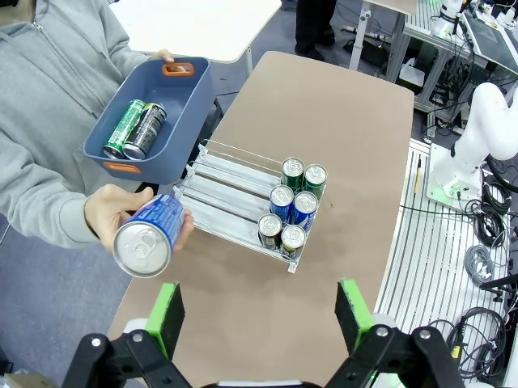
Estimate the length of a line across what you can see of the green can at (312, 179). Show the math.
Real size ≈ 5.1 cm
Opposite edges: (303, 176), (325, 184)
Size in pixels = √((325 − 303)² + (184 − 176)²) = 23 px
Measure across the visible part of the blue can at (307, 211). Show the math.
Real size ≈ 4.8 cm
Opposite edges: (293, 208), (315, 213)
Size in pixels = √((315 − 293)² + (213 − 208)²) = 23 px
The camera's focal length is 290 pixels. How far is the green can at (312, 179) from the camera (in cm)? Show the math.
Depth = focal length × real size ÷ size in pixels = 290 × 5.1 ÷ 23 = 64.3 cm
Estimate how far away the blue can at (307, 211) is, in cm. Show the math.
Depth = focal length × real size ÷ size in pixels = 290 × 4.8 ÷ 23 = 60.5 cm
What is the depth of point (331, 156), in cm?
82.7
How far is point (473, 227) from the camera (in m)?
0.836
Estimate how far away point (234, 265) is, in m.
0.703
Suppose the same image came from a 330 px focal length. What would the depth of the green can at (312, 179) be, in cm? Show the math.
Depth = focal length × real size ÷ size in pixels = 330 × 5.1 ÷ 23 = 73.2 cm
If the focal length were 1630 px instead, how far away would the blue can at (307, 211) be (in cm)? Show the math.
Depth = focal length × real size ÷ size in pixels = 1630 × 4.8 ÷ 23 = 340.2 cm
